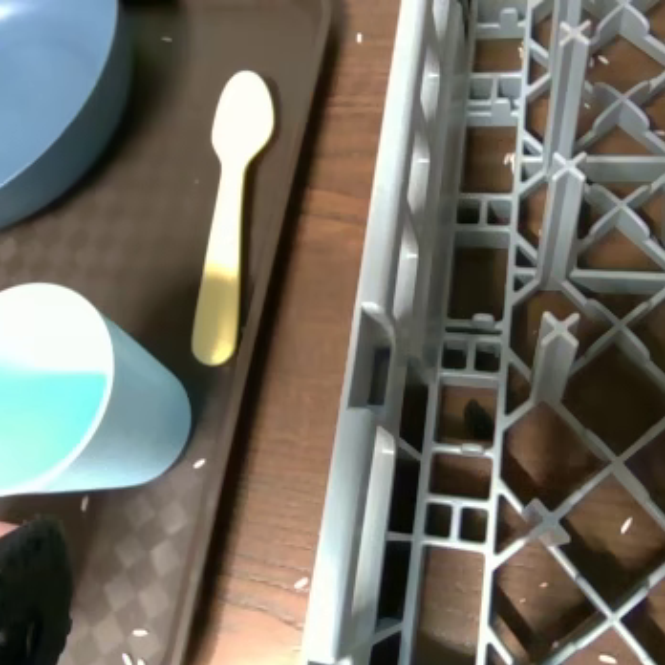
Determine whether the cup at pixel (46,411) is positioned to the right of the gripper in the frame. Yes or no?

no

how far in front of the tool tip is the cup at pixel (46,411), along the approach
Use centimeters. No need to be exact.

about 15 cm

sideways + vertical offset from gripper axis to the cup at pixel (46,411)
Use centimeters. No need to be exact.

left 14 cm and down 6 cm

